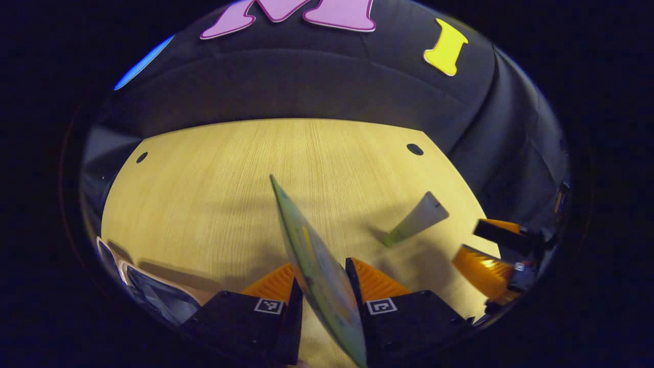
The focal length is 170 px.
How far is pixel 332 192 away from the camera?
27.6cm

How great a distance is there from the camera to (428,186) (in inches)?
13.05

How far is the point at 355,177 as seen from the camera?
308 mm

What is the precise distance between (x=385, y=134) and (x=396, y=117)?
2.67 inches

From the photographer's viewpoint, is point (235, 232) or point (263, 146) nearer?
point (235, 232)

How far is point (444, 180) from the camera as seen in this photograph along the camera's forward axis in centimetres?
36.1

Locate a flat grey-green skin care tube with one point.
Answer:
(311, 260)

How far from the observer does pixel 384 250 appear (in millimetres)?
223

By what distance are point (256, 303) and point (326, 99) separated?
42.6 cm

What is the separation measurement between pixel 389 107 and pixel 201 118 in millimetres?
534

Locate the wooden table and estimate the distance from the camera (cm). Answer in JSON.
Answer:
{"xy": [230, 194], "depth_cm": 25.0}

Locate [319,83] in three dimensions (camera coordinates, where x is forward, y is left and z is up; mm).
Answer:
(299, 17, 266)

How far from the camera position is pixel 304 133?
379 millimetres

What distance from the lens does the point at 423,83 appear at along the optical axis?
287mm

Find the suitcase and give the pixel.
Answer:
[148,291]

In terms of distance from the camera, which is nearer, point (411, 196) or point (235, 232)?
point (235, 232)

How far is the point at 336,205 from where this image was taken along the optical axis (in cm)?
26.0

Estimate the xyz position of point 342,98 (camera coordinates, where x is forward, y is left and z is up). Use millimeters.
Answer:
(348, -38, 247)

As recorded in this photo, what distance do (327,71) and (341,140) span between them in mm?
192
